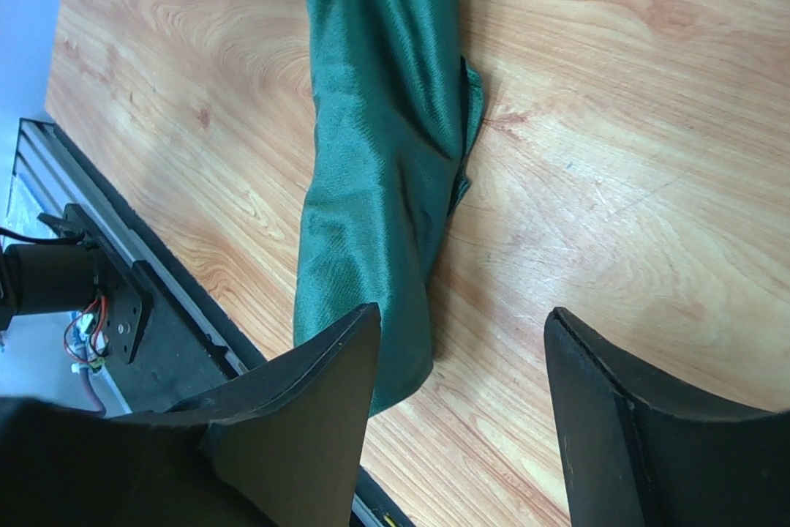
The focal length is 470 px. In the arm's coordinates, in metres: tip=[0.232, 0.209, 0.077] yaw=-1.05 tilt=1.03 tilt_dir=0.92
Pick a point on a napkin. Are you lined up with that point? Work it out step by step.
Napkin: at (378, 187)
Where the gripper would land, going straight down: (543, 304)
Offset right in the image ≈ -0.060 m
Offset up in the image ≈ 0.052 m
Image right, in the arm's axes = (cos(yaw), sin(yaw)) = (cos(-1.05), sin(-1.05)) = (0.498, -0.867)
Image up, in the arm's axes = (-sin(yaw), cos(yaw)) = (0.867, 0.498)
Move = offset right · image right + offset up · image up = -0.060 · (0.498, -0.867) + 0.052 · (0.867, 0.498) = (0.015, 0.078) m
Goal = tip + move = (0.232, 0.209) + (0.015, 0.078) = (0.247, 0.287) m
Distance to move = √(0.015² + 0.078²) = 0.079 m
Lined up (within 0.02 m)? 0.079 ≥ 0.02, so no
